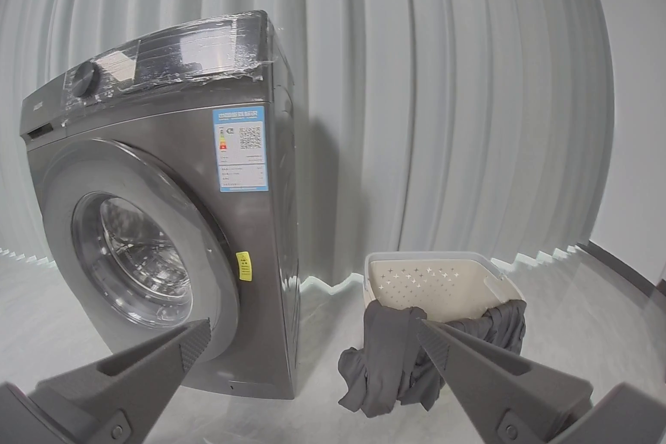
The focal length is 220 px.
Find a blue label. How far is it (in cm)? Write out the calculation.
Location: (240, 147)
Edge pixels: (238, 107), (242, 191)
Apparent span = sqrt((242 - 238)**2 + (191 - 107)**2) = 84 px
True span ~ 10.9 cm
Distance from the camera = focal length * true span / apparent span = 220 * 10.9 / 84 = 28.5 cm
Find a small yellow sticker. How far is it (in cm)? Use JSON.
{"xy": [243, 265], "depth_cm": 33.9}
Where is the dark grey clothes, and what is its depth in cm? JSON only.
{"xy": [390, 367], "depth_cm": 38.3}
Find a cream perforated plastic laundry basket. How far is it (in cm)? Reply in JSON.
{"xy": [433, 281], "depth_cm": 62.4}
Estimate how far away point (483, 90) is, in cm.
70.4
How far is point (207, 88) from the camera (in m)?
0.25
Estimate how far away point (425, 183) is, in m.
0.86
